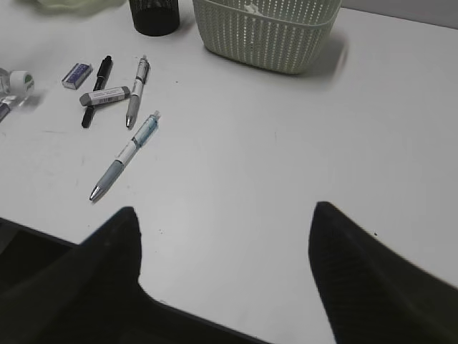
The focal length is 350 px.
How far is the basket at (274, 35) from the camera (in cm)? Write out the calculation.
Actual span: about 18.3 cm
Edges: (201, 36), (327, 36)
Span in pixels = 327 - 201 = 126 px
Distance = focal length * actual span / span in pixels = 350 * 18.3 / 126 = 50.8 cm
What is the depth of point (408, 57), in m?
0.55
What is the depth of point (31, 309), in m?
0.07
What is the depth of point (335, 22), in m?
0.61
